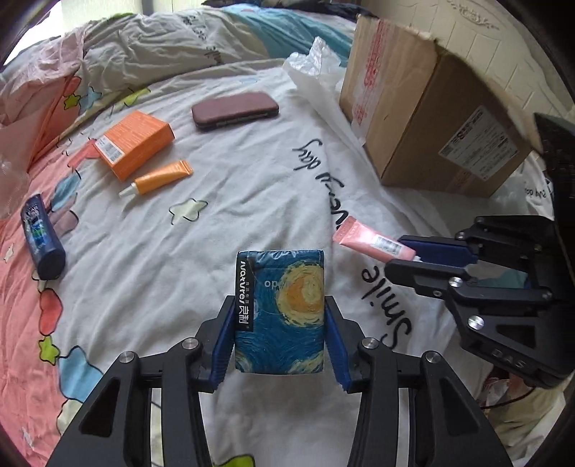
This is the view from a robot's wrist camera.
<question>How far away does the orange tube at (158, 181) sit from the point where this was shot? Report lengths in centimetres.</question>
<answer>18</answer>
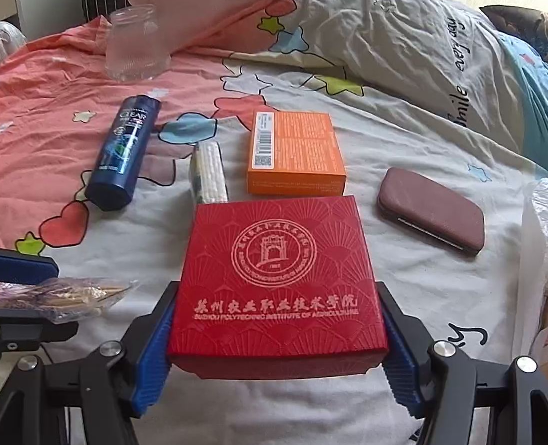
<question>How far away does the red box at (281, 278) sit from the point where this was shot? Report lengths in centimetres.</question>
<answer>10</answer>
